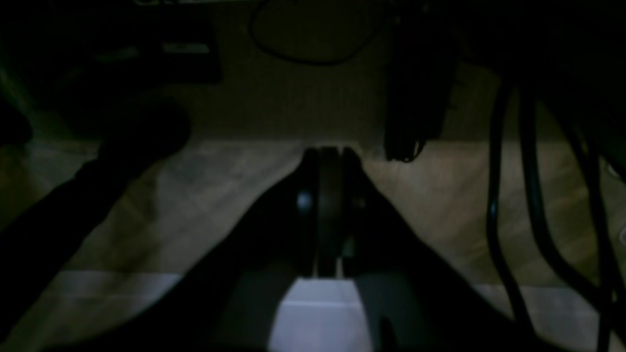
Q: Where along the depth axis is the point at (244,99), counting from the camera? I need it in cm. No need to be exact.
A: 65 cm
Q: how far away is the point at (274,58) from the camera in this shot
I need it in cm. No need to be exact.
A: 59 cm
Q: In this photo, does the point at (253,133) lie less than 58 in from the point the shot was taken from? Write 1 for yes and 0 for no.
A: 1
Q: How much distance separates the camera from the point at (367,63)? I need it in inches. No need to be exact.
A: 23 in
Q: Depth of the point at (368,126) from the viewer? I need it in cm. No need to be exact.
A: 67 cm
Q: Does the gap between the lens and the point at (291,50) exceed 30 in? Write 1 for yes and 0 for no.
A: 0
